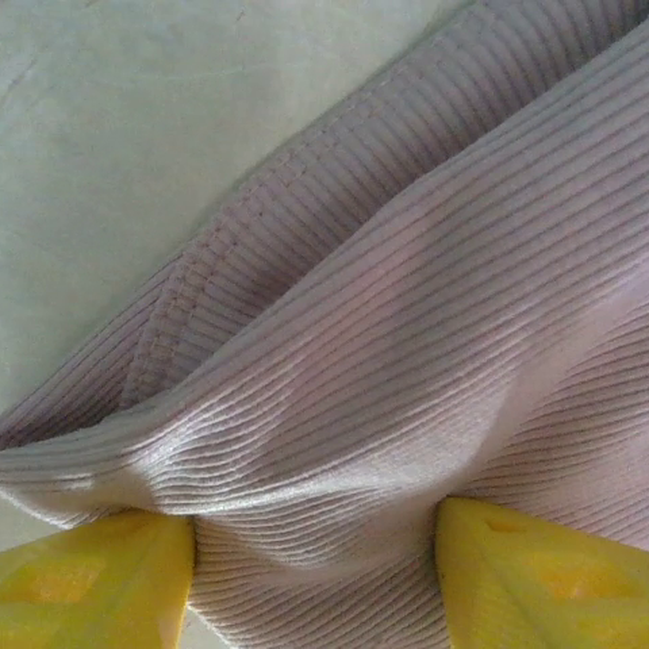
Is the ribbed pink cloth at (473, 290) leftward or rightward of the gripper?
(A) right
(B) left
(A) right
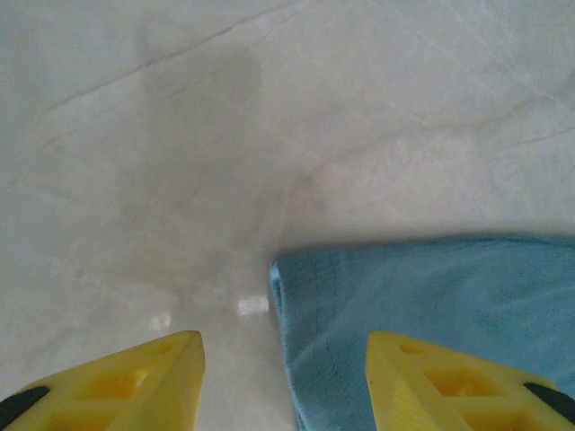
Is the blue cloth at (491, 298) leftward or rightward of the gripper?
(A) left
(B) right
(B) right
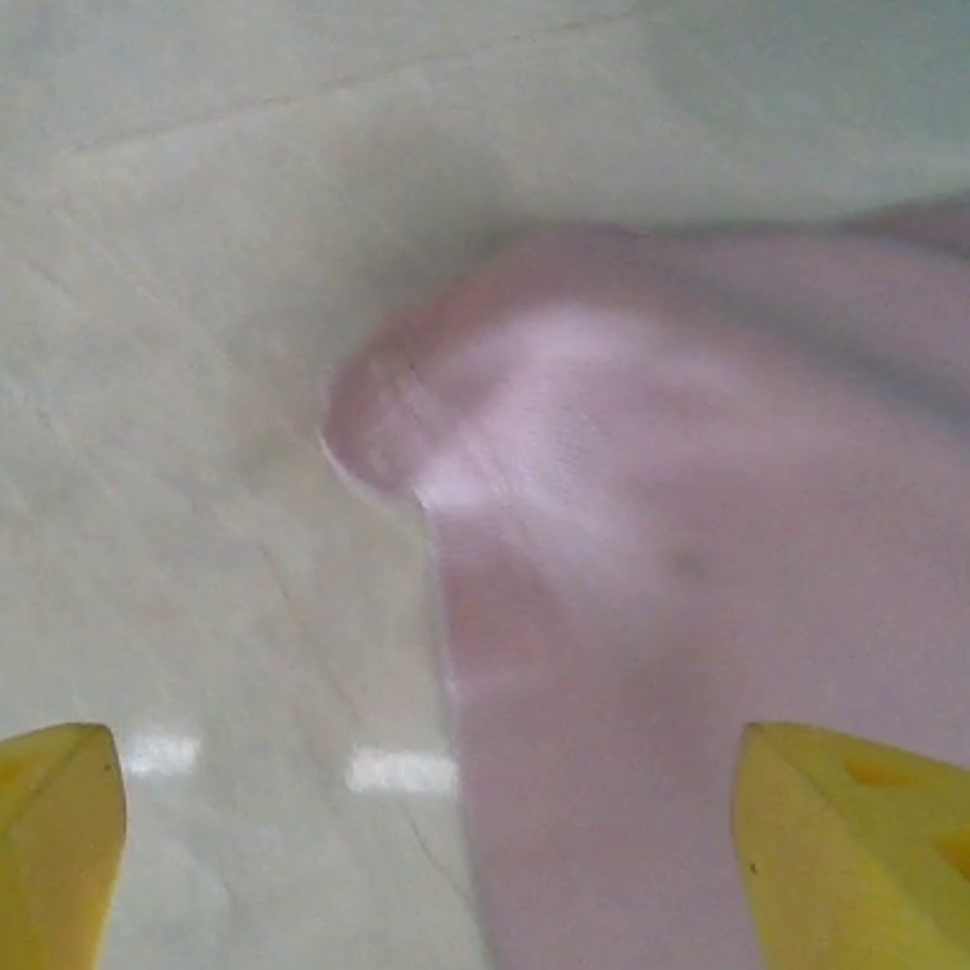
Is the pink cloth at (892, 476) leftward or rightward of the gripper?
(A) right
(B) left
(A) right
